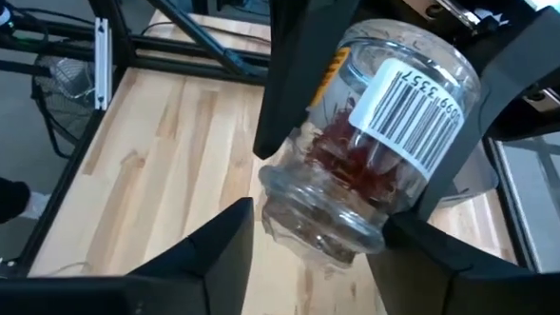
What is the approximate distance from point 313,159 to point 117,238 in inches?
18.19

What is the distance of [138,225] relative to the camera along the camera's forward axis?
463 millimetres

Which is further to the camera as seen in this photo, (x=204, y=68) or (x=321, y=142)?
(x=204, y=68)

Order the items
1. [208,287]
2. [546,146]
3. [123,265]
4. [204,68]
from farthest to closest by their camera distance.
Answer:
[546,146]
[204,68]
[123,265]
[208,287]

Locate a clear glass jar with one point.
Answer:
(372, 143)

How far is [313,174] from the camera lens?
73 millimetres

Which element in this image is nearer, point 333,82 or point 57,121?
point 333,82

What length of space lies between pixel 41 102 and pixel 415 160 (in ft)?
4.95

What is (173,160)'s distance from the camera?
52.4 cm

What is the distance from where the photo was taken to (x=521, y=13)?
0.337 feet

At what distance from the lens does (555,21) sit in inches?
3.55

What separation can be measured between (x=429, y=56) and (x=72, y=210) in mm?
530

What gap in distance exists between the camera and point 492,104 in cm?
9.7

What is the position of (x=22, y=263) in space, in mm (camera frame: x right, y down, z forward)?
(-346, 142, 417)

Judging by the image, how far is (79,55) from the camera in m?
0.61

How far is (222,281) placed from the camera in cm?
6.8

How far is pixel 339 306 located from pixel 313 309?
3.9 cm

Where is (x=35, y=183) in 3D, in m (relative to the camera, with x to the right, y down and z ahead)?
(-1.056, 0.111, 1.343)
